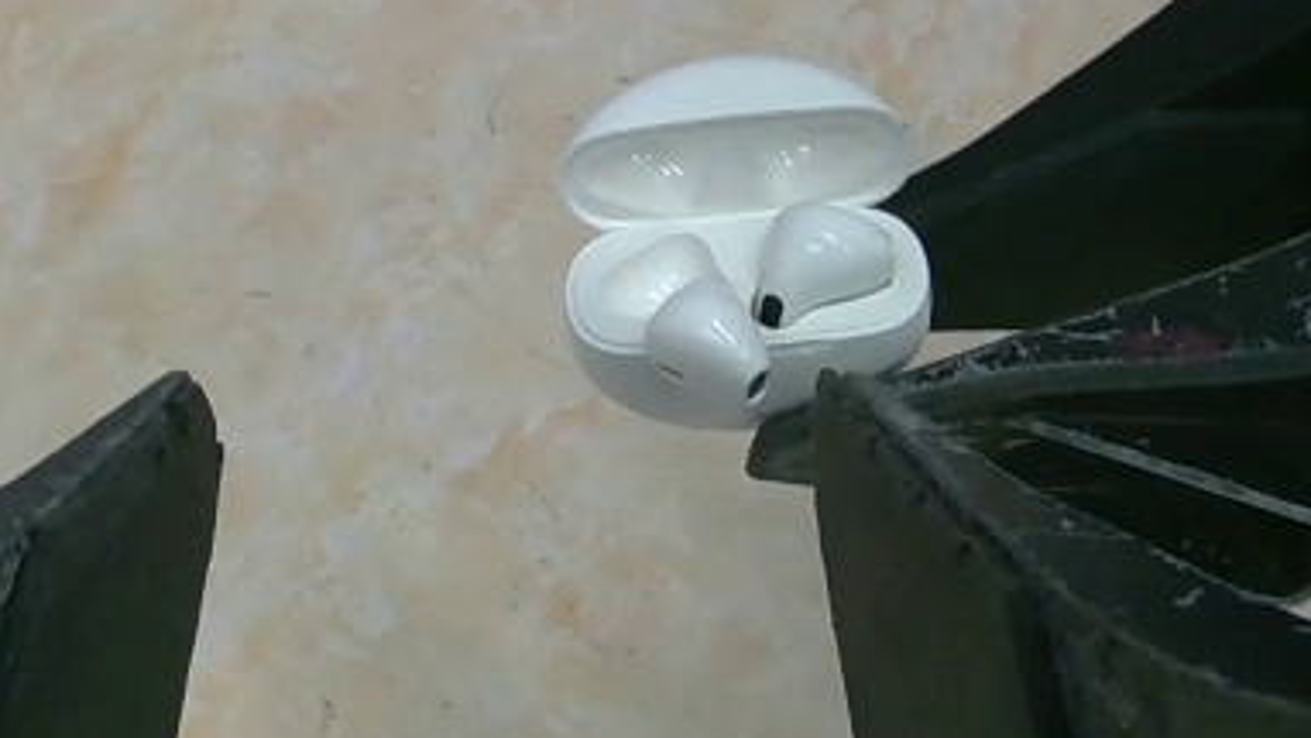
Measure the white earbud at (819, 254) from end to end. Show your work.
True span ≈ 1.7 cm
Edges: (760, 278), (884, 230)
Apparent span = √((884 − 760)² + (278 − 230)²) = 133 px
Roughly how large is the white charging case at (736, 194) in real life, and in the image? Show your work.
True span ≈ 4.8 cm
Edges: (720, 61), (763, 415)
Apparent span = √((763 − 720)² + (415 − 61)²) = 357 px
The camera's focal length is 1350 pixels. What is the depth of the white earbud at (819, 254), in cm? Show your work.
Depth = focal length × true span ÷ apparent span = 1350 × 1.7 ÷ 133 = 17.3 cm
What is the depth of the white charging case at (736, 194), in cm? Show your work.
Depth = focal length × true span ÷ apparent span = 1350 × 4.8 ÷ 357 = 18.2 cm
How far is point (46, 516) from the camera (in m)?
0.10
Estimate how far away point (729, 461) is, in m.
0.39
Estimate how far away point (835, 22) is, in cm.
47.5
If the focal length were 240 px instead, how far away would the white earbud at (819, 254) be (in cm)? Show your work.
Depth = focal length × true span ÷ apparent span = 240 × 1.7 ÷ 133 = 3.1 cm
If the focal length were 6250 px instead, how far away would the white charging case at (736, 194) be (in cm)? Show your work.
Depth = focal length × true span ÷ apparent span = 6250 × 4.8 ÷ 357 = 84.0 cm
